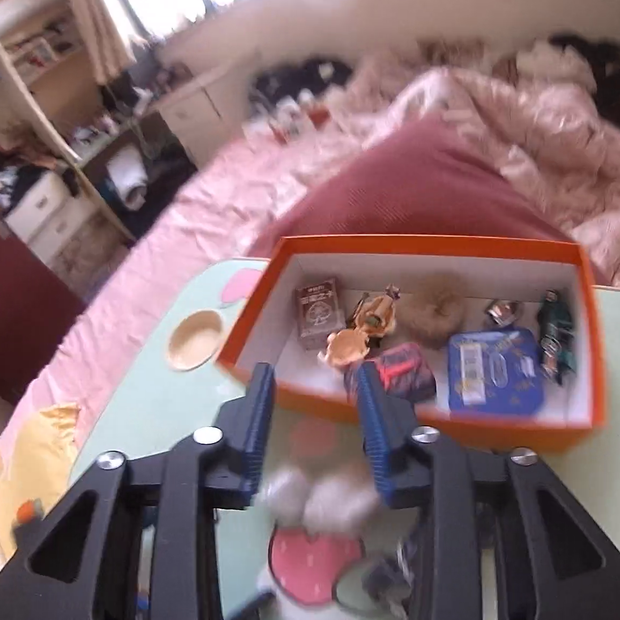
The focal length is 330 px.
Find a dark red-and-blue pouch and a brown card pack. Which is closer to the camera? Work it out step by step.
Dark red-and-blue pouch: at (406, 371), depth ~ 20.8 cm
Brown card pack: at (317, 312), depth ~ 28.8 cm
Compare the depths: 20.8 < 28.8
Answer: dark red-and-blue pouch
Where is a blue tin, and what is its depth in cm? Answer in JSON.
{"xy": [497, 371], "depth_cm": 18.7}
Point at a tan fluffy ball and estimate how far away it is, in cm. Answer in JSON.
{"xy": [438, 312], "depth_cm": 23.2}
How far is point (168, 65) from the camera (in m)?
1.625
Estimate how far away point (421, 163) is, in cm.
32.4
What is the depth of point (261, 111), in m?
1.348
